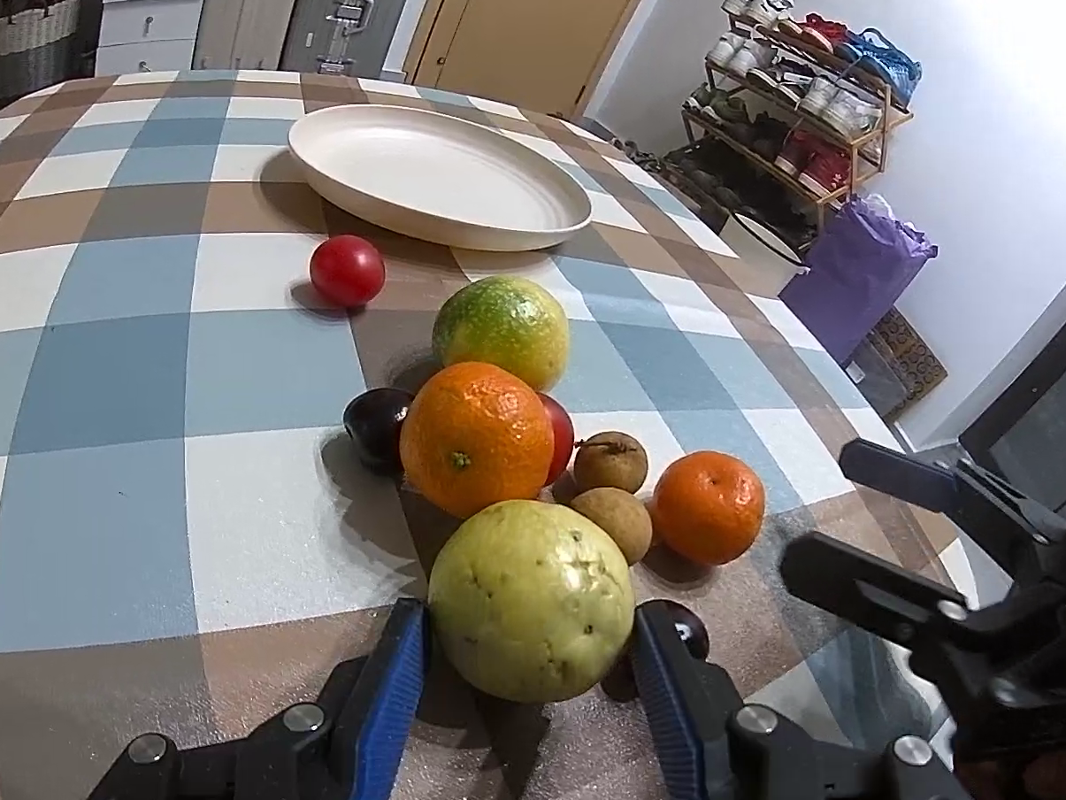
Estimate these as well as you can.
If the camera fired its flash, would the red tomato located at (346,267) catch more of that light than the big yellow-green fruit located at (527,588)?
no

Treating the image as a 2D array with row 0 at the bottom, is the big yellow-green fruit located at (527,588) in a lower-numbered row than the red tomato located at (346,267)?
yes

If the robot visits the red tomato located at (346,267) first and then the big yellow-green fruit located at (527,588), which way does it travel between them, right or left?
right

Leave the leftmost of the two items and take the other. Which one gets taken, the red tomato located at (346,267) or the big yellow-green fruit located at (527,588)?
the big yellow-green fruit

